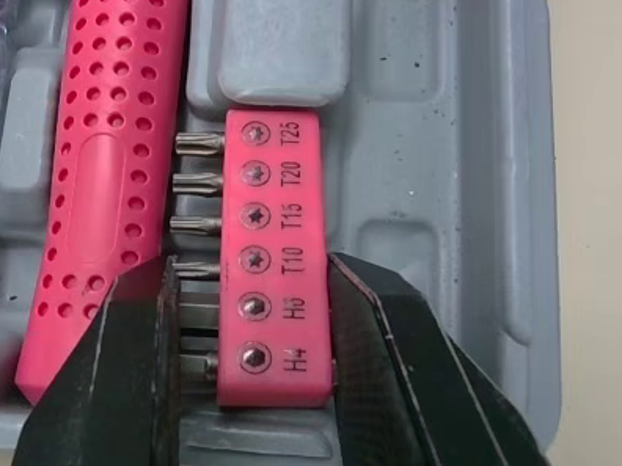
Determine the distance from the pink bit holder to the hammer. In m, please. 0.034
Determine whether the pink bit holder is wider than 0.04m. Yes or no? no
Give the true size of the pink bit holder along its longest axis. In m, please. 0.047
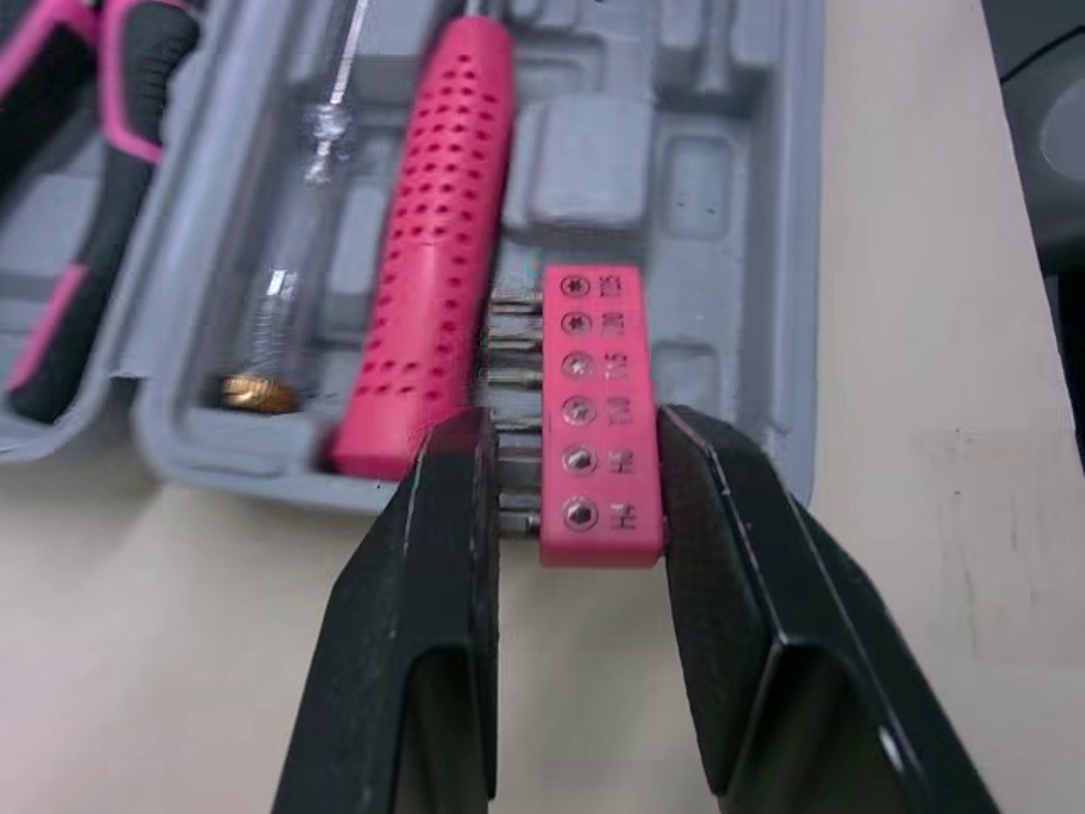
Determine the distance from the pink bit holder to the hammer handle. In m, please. 0.053
